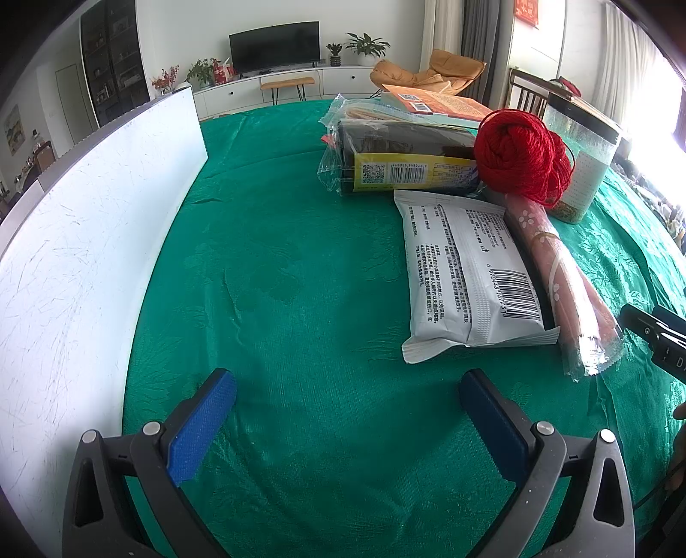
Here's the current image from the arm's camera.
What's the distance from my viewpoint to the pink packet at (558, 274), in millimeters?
121mm

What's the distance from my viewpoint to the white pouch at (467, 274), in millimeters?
125mm

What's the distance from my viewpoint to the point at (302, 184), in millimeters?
221mm

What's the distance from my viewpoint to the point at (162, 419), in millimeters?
107mm

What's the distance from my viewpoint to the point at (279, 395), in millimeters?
117mm

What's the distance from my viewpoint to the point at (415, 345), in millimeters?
114mm

